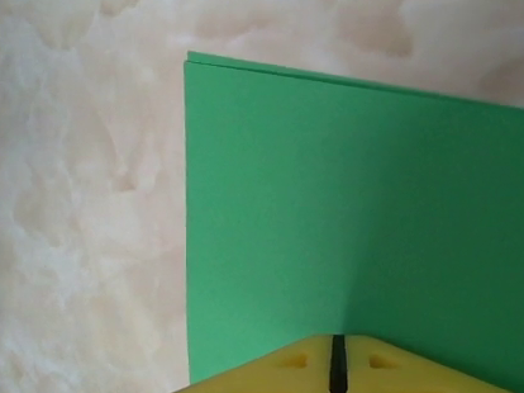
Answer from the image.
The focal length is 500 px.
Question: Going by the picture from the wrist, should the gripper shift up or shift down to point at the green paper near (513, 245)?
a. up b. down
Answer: a. up

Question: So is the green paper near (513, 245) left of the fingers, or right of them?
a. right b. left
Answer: a. right

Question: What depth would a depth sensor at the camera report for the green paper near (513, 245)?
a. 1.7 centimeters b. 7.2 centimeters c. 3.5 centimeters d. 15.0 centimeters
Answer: b. 7.2 centimeters

